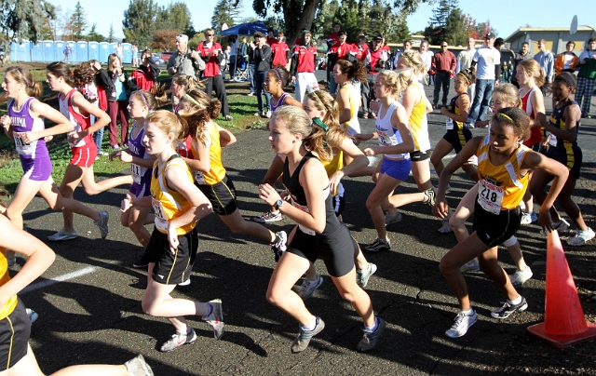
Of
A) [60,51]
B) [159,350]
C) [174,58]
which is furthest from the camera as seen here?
[60,51]

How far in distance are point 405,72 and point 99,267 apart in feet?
12.4

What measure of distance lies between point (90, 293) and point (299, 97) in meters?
9.87

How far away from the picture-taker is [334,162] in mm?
5086

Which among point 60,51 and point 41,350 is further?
point 60,51

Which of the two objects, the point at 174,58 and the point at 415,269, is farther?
the point at 174,58

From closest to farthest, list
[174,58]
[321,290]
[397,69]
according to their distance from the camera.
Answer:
[321,290] → [397,69] → [174,58]

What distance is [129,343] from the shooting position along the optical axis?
4078 mm

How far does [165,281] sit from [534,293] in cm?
315

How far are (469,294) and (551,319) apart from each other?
0.84 m

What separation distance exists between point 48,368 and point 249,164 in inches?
240

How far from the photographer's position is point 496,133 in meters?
3.86

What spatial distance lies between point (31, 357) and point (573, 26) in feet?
69.3

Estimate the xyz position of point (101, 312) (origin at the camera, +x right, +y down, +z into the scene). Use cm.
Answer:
(-165, 104, 458)

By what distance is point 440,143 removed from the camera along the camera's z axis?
6699mm

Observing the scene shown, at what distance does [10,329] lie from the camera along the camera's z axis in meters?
2.68

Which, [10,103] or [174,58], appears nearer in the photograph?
[10,103]

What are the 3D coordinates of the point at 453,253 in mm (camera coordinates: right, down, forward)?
(1142, 481, 3994)

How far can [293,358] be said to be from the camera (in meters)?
3.87

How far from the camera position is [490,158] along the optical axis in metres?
4.08

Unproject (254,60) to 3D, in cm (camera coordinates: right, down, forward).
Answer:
(-117, -345, 1480)

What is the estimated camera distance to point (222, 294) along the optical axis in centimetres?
489

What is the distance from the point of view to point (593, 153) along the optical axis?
33.4 ft
